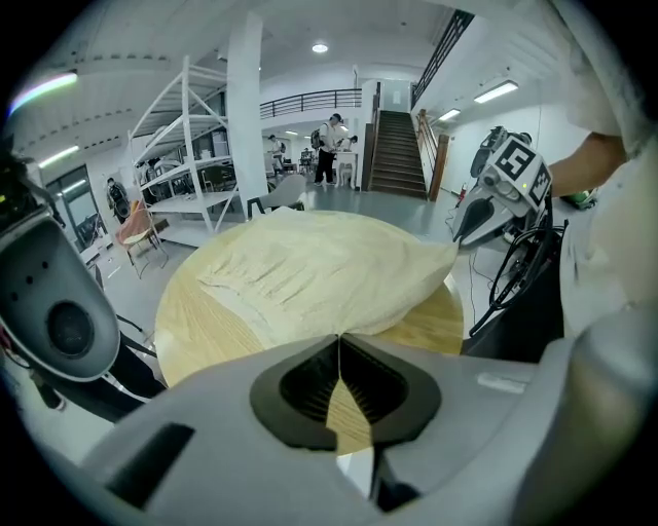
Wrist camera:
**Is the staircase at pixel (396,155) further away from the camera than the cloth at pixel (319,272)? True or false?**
True

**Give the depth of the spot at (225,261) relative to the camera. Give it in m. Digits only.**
0.287

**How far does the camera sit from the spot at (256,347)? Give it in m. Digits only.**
0.159

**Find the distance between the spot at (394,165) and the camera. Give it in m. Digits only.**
3.080

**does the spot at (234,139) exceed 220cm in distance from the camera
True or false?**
False

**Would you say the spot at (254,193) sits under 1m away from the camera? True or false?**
False

